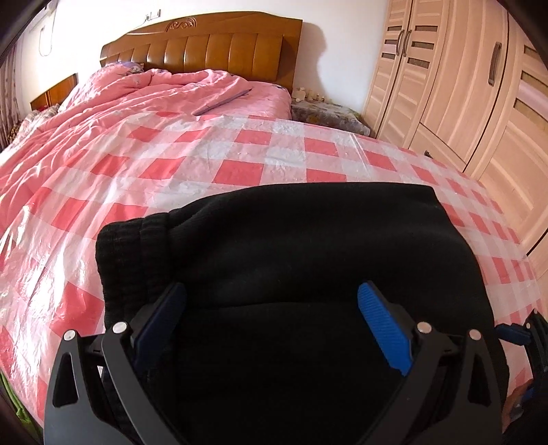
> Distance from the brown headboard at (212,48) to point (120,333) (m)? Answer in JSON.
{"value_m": 1.652}
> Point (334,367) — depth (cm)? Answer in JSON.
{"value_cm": 8.3}
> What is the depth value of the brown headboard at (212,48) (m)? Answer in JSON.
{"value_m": 1.040}
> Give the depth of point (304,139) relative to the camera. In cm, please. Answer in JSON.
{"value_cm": 34.2}
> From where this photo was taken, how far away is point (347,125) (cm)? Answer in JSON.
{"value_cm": 121.2}
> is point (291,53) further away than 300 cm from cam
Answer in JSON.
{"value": false}
